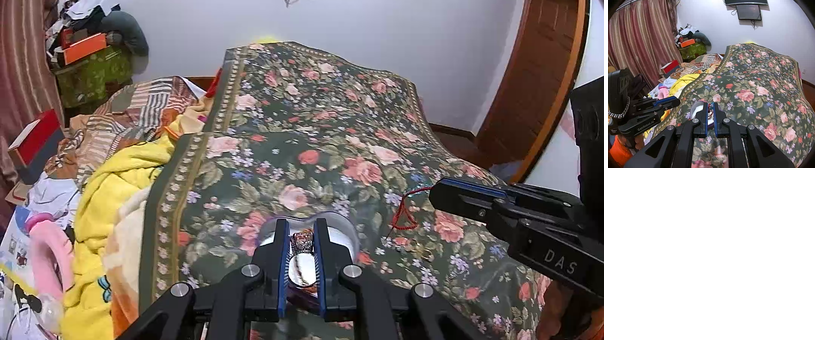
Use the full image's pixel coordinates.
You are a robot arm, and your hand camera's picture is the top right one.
Given the spot at <694, 135> and the tin at pixel <696, 107>, return the one closer to the camera. -> The spot at <694, 135>
quick check: the spot at <737, 31> or the floral bedspread at pixel <757, 90> closer to cam? -> The floral bedspread at pixel <757, 90>
Are the camera and the spot at <722, 36> separated by more than 1.9 m? -> No
Which one's further back, the spot at <721, 107> or the spot at <762, 52>? -> The spot at <762, 52>
Estimate how far from the lens the spot at <687, 104> is. -> 0.307 m
How far into the scene is the spot at <743, 34>, counting from the camera? -> 1.105 m
